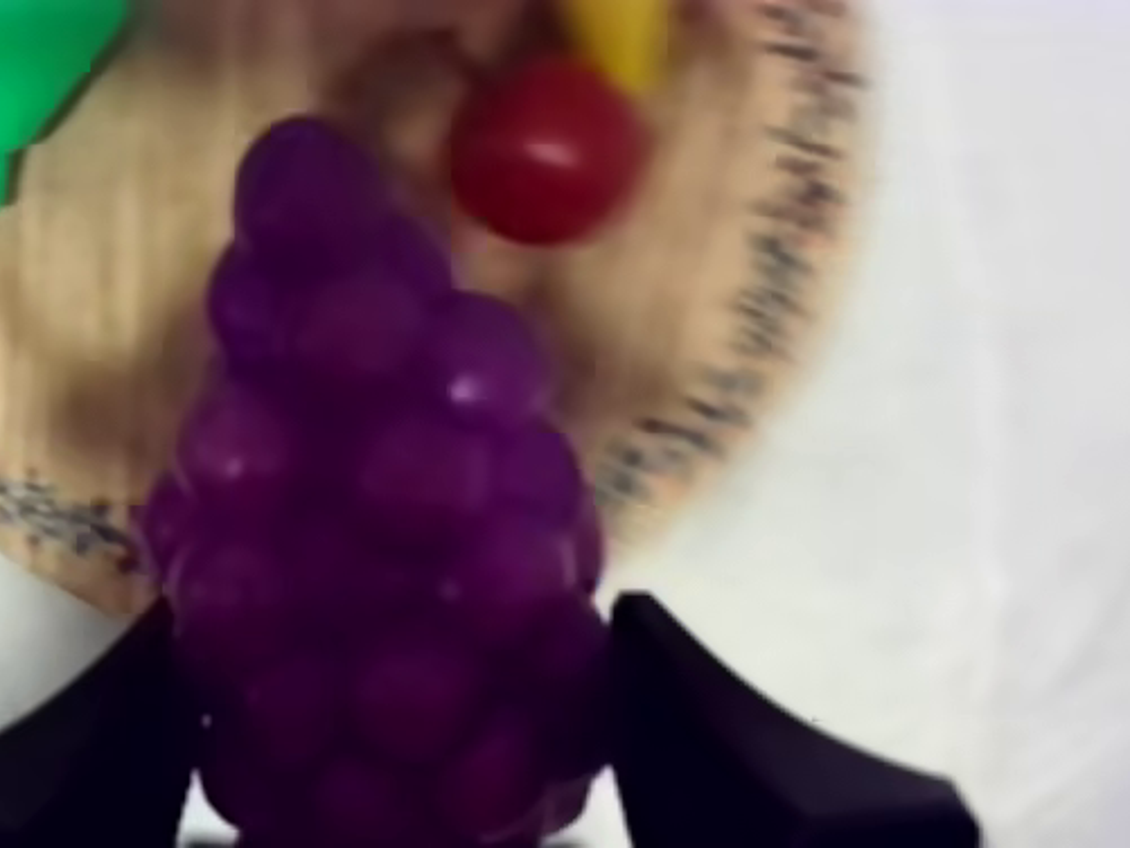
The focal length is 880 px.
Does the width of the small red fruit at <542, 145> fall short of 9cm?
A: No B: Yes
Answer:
B
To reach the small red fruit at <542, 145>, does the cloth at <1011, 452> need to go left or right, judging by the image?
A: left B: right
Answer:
A
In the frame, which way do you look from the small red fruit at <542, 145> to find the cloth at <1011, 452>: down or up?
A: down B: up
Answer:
A
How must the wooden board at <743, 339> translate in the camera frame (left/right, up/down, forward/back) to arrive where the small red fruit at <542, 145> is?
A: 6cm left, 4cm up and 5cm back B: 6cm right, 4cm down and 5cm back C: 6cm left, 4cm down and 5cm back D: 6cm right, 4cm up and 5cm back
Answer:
A
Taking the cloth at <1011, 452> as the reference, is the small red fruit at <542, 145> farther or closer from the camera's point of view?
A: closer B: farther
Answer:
A
